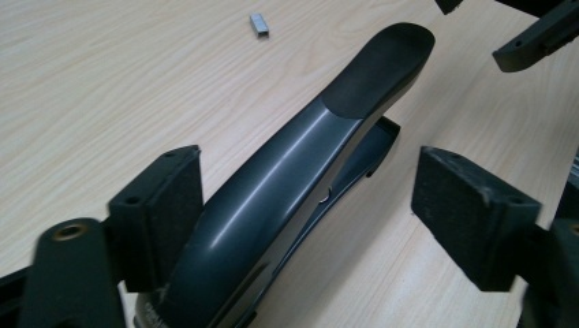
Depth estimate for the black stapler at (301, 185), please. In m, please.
0.136 m
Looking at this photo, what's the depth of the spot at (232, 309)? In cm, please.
13.2 cm
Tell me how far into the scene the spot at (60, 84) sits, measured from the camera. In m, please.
0.273 m
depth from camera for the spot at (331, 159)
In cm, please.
14.2 cm
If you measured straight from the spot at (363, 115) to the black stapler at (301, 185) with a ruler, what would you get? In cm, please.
4.9 cm
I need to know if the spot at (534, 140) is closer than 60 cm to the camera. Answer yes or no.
yes
